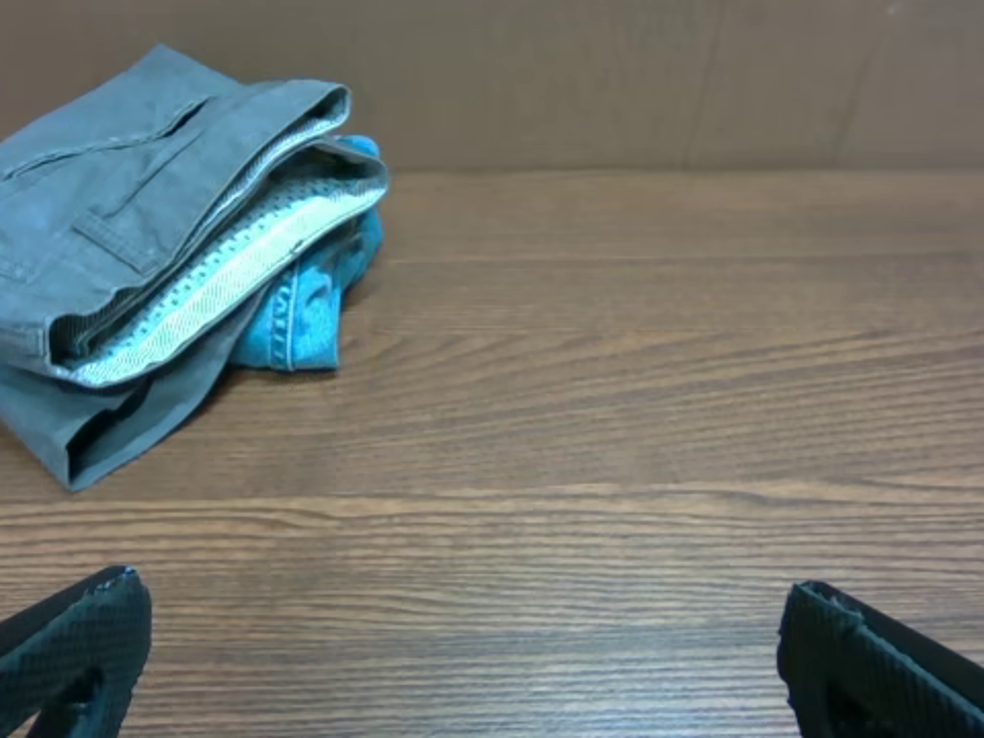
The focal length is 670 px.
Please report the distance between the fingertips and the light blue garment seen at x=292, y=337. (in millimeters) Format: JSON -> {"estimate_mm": 288}
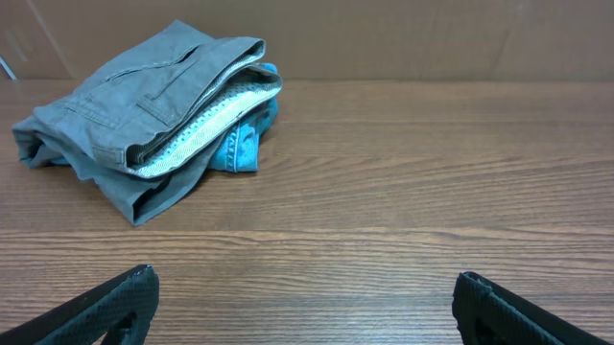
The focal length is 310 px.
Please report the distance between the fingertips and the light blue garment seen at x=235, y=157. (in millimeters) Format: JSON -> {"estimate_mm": 285}
